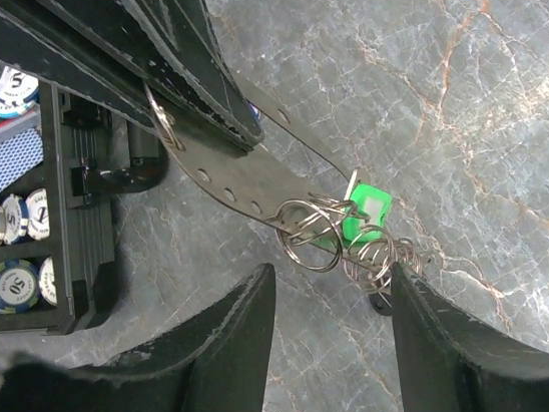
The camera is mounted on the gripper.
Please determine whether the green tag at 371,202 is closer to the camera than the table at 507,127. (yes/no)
yes
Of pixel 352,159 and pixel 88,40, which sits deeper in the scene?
pixel 352,159
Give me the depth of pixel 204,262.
34.7 centimeters
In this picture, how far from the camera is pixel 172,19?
12.1 centimeters
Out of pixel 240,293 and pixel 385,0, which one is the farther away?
pixel 385,0
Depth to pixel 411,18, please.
28.8 centimeters
